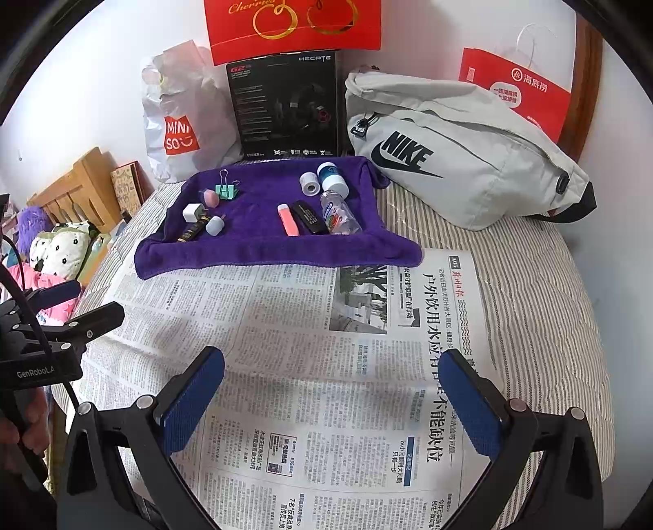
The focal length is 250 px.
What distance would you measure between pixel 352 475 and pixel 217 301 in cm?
24.2

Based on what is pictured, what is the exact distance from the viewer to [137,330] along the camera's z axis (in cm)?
25.1

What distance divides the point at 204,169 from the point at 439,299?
0.514m

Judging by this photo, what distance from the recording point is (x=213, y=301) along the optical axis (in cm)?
28.3

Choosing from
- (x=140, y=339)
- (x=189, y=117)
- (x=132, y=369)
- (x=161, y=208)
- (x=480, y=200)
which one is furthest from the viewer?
(x=161, y=208)

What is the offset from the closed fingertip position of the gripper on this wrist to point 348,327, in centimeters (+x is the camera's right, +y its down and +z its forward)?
(1.6, 1.6, 12.8)

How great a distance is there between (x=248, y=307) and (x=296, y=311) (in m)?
0.057

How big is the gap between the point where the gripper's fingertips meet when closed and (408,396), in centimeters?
12.1

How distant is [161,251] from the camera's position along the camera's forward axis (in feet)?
0.975

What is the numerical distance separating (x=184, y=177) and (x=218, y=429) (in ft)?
1.696

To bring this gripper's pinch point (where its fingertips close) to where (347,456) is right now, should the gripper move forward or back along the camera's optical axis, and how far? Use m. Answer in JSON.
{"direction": "forward", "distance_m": 0.045}

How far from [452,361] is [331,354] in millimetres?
159

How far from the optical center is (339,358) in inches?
9.24

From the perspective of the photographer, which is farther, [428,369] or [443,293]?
[443,293]

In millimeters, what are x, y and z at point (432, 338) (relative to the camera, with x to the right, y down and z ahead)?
(104, 64, 242)

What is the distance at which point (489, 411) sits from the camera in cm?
6.1

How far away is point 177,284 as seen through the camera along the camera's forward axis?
0.984 feet

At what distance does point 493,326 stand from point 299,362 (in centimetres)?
22.2

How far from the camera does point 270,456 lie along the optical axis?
172 millimetres

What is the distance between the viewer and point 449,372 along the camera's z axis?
0.312 ft

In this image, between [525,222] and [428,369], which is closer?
[428,369]

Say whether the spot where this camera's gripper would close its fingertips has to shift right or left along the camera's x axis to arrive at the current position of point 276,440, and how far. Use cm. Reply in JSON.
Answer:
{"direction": "left", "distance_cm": 4.9}

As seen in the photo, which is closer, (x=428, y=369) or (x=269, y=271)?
(x=428, y=369)

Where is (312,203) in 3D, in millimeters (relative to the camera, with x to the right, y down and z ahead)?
(-31, -116, 379)

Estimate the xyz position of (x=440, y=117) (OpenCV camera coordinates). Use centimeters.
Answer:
(16.3, -23.9, 29.4)

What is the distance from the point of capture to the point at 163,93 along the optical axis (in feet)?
0.878

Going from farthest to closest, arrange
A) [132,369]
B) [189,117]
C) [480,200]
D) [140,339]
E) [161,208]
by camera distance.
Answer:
[161,208]
[189,117]
[480,200]
[140,339]
[132,369]
